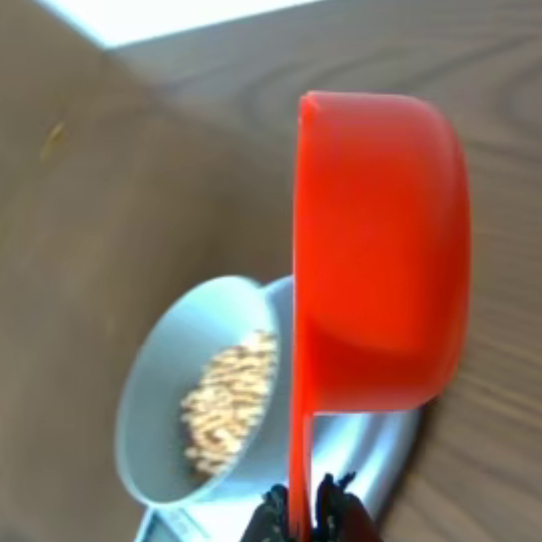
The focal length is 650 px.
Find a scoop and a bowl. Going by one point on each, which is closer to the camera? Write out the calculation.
Scoop: at (380, 189), depth ≈ 9.9 cm
Bowl: at (223, 310), depth ≈ 36.1 cm
Depths: 9.9 < 36.1
Closer: scoop
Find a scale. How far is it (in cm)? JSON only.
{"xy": [187, 534], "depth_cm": 38.4}
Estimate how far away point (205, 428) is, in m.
0.359
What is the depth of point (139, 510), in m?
0.460
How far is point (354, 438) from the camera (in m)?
0.302
